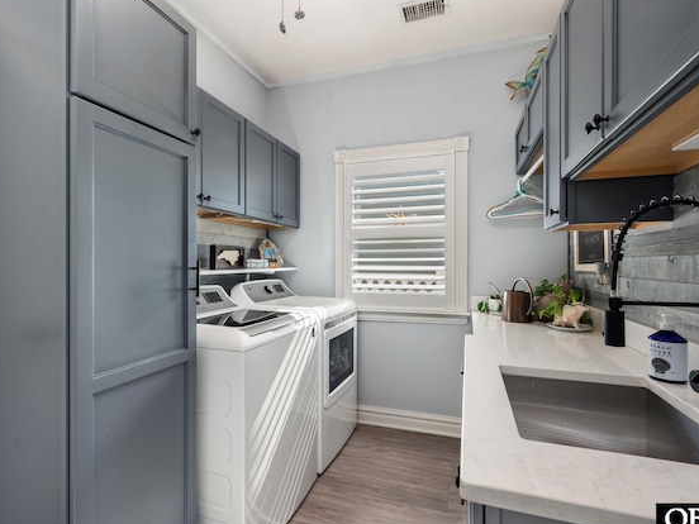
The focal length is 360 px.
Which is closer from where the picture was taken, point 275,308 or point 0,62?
point 0,62

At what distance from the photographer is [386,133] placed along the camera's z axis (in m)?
2.97

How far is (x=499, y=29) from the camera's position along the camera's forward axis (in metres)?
2.54

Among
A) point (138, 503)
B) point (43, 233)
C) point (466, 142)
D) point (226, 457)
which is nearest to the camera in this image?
point (43, 233)

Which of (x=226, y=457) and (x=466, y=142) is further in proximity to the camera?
(x=466, y=142)

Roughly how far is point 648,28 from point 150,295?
1587 mm

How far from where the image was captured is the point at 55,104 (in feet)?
3.48

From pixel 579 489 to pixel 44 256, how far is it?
1.41m

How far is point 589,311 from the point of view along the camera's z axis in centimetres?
207

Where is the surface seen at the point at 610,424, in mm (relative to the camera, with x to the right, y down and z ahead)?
(830, 517, 1166)

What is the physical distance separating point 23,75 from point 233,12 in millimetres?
1658

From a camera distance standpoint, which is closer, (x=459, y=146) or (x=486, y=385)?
(x=486, y=385)

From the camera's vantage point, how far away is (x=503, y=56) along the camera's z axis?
2693mm

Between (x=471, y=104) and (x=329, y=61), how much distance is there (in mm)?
1173

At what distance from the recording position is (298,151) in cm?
321

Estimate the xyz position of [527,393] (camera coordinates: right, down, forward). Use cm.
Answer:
(63, 46, 129)

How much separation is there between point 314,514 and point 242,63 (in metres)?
3.16

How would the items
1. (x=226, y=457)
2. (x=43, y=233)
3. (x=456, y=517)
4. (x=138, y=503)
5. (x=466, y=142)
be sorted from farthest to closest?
(x=466, y=142), (x=456, y=517), (x=226, y=457), (x=138, y=503), (x=43, y=233)

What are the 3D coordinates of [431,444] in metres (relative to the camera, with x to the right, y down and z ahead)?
(0.58, 1.31, 2.61)

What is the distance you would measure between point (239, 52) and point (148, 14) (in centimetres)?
166

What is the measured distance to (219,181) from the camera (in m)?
2.18

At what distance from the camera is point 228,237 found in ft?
9.08

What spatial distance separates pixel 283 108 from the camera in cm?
326
